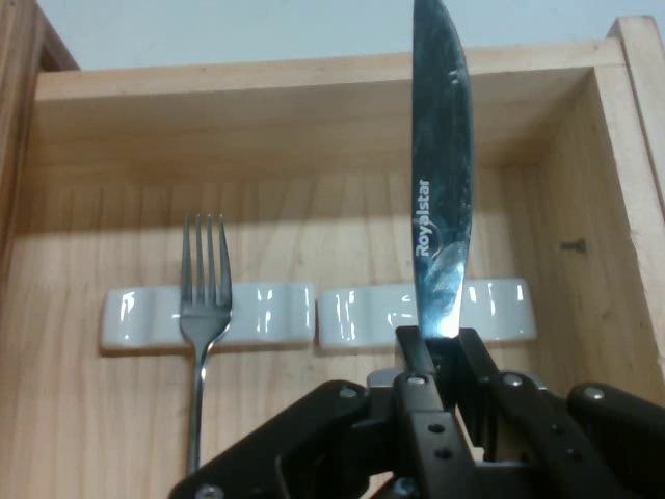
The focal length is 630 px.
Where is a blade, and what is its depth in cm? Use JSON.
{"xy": [437, 186], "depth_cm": 17.5}
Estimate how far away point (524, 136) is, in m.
0.350
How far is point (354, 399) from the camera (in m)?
0.131
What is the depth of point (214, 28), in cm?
44.3
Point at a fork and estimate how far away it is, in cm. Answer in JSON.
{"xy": [205, 312], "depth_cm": 34.1}
